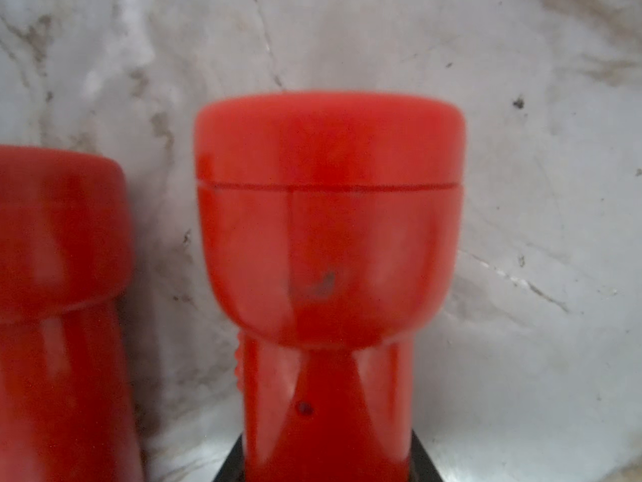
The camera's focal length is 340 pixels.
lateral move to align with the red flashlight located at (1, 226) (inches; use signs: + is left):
+2.4
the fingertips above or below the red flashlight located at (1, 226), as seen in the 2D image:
below
